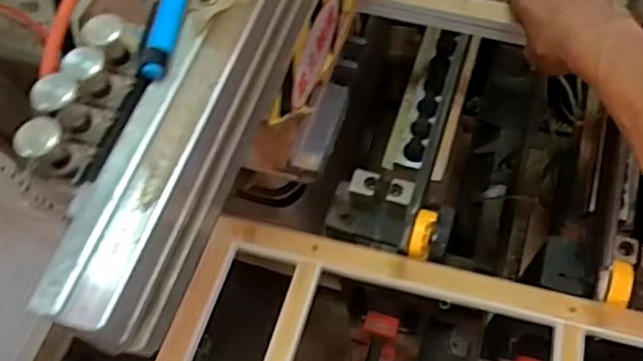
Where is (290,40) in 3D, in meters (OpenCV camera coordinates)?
(-0.021, -0.096, 0.401)

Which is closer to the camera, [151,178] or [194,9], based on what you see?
[151,178]

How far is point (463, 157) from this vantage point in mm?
1082

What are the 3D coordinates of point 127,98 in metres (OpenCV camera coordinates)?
(-0.096, -0.041, 0.297)

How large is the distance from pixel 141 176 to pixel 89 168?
0.079 ft

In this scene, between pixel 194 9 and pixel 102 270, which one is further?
pixel 194 9

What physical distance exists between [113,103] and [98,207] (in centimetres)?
5.4

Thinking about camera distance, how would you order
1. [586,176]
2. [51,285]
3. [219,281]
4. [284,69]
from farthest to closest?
[586,176]
[219,281]
[284,69]
[51,285]

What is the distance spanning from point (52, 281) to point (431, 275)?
325mm

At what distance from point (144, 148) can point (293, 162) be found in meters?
0.28

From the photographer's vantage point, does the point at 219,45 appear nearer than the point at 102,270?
No

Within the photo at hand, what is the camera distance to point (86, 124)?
287mm

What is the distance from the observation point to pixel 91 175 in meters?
0.28

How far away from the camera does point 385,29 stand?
1499mm

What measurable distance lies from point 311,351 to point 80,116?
3.903 ft

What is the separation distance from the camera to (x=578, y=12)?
0.45 m

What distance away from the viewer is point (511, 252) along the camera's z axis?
0.99m

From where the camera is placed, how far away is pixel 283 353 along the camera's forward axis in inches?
18.80

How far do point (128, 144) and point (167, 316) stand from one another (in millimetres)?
96

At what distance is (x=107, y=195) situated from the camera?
0.28m

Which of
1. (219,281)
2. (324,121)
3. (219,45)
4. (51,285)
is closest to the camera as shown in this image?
(51,285)

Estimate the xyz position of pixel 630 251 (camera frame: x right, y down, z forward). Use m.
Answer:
(0.289, 0.067, 0.530)

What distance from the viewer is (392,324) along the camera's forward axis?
0.88 metres
